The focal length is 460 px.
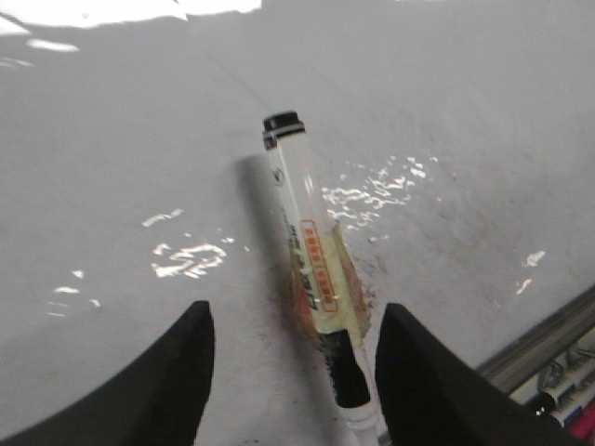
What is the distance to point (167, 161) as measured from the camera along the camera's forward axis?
0.528 feet

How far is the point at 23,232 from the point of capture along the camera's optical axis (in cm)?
13.7

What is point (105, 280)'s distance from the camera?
0.482ft

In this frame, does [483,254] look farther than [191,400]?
Yes

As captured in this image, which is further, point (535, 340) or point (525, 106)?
point (525, 106)

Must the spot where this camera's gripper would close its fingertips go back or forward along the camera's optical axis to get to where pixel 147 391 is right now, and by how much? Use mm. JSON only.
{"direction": "back", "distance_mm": 43}

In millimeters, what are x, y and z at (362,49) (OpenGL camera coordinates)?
(30, 72, -213)

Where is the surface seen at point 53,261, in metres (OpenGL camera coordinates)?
(-0.074, -0.017, -0.140)

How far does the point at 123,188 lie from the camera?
152 mm

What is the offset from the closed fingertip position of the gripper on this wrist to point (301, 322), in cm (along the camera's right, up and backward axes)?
(0.2, -1.2, -6.0)

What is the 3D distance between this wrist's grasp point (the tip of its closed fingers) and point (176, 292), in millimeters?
58

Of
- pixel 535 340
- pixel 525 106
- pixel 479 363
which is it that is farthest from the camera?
pixel 525 106

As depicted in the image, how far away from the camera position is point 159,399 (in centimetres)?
7.3

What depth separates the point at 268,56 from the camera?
0.187 m

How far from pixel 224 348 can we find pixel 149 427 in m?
0.099

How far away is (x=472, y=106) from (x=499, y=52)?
0.045 metres

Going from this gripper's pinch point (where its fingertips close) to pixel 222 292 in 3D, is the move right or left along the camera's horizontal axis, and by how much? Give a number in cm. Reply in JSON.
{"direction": "left", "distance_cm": 2.7}

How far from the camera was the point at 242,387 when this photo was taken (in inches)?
6.53

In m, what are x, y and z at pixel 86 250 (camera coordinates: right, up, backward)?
(-0.066, -0.014, -0.145)

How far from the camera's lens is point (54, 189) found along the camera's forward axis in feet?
0.467

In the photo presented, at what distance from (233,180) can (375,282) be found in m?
0.078

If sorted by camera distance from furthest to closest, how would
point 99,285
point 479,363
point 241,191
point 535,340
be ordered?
point 535,340
point 479,363
point 241,191
point 99,285

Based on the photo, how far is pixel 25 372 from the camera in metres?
0.134

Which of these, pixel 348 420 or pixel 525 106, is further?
pixel 525 106

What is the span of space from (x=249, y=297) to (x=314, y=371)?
4.1 cm

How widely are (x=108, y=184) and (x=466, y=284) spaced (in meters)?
0.174

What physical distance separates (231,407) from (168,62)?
0.409 ft
